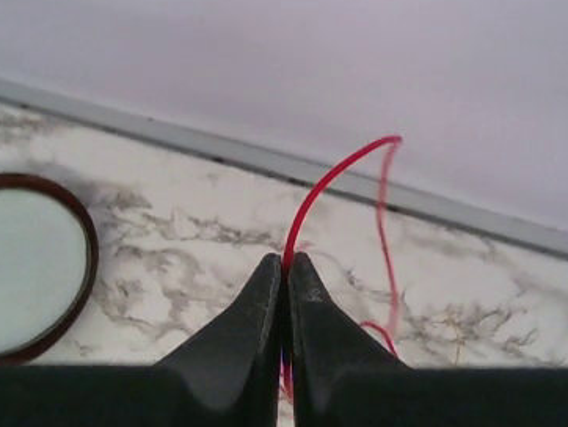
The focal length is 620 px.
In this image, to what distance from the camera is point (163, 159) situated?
63.8 centimetres

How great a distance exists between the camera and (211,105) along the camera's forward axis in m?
0.630

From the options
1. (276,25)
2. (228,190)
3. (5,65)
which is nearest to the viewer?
(276,25)

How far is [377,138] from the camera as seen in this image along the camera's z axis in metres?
0.580

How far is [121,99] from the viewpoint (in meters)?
0.677

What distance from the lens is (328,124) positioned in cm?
58.8

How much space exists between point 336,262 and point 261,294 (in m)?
0.467

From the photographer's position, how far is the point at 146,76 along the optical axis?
24.55 inches

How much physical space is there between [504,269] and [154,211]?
1.107ft

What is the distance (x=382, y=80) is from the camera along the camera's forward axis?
511 millimetres

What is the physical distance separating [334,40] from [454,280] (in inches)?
9.48

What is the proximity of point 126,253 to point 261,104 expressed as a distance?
0.193m

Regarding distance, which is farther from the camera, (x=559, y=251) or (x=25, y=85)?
(x=25, y=85)

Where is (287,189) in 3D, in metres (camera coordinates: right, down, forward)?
(0.004, -0.025, 0.615)

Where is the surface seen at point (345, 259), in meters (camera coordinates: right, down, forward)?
(0.058, 0.043, 0.576)

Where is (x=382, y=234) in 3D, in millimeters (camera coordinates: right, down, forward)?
(93, 20, 586)

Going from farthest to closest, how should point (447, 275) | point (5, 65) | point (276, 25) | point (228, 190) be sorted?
point (5, 65)
point (228, 190)
point (447, 275)
point (276, 25)

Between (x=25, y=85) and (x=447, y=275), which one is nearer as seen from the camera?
(x=447, y=275)

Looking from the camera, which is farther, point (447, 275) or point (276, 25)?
point (447, 275)

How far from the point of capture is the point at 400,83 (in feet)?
1.662

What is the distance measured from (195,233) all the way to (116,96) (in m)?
0.193

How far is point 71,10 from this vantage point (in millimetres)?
575

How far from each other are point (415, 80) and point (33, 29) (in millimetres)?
390
